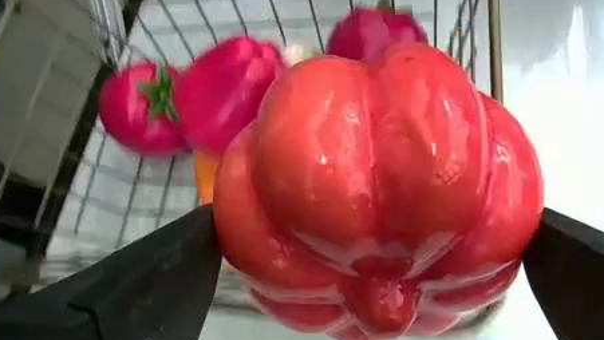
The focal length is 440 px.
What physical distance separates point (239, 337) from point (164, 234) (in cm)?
23.6

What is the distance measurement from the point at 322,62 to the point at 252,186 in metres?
0.032

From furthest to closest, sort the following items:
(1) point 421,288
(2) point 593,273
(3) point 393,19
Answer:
(3) point 393,19 > (1) point 421,288 > (2) point 593,273

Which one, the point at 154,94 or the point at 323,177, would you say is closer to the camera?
the point at 323,177

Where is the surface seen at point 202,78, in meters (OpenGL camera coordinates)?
(-0.067, 0.062, -0.294)

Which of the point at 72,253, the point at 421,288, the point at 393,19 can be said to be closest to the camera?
the point at 421,288

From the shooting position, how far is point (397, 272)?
0.093 metres

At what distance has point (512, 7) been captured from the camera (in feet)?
1.104

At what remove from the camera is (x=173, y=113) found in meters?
0.305

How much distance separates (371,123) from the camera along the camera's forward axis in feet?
0.288

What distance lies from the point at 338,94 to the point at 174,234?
1.72 inches

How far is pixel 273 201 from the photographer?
91mm

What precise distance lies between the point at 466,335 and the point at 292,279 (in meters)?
0.210

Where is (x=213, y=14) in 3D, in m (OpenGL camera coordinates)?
(-0.082, 0.146, -0.402)

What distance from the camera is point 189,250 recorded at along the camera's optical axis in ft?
0.286

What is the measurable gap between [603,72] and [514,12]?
0.271 ft

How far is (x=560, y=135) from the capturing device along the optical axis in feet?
0.953

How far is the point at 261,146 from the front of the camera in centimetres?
9.1

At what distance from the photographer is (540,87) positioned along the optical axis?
307mm

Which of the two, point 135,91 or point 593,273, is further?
point 135,91

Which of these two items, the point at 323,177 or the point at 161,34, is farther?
the point at 161,34

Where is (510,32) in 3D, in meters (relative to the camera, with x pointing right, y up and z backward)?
(0.167, 0.110, -0.329)
